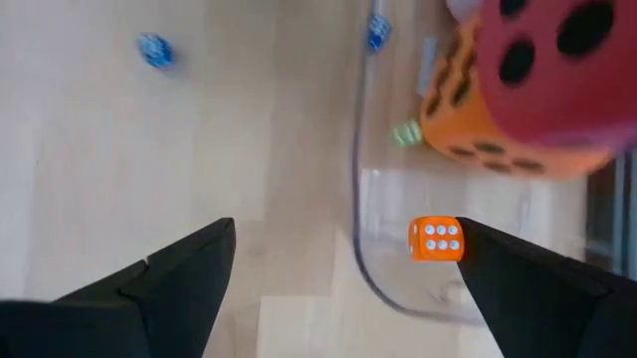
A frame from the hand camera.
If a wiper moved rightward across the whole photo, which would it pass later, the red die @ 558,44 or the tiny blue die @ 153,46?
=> the red die
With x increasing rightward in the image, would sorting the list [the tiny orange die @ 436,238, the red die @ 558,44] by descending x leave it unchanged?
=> no
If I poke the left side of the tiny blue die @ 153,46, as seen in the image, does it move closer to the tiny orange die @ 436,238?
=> yes
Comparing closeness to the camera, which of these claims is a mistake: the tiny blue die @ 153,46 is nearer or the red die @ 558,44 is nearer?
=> the tiny blue die is nearer
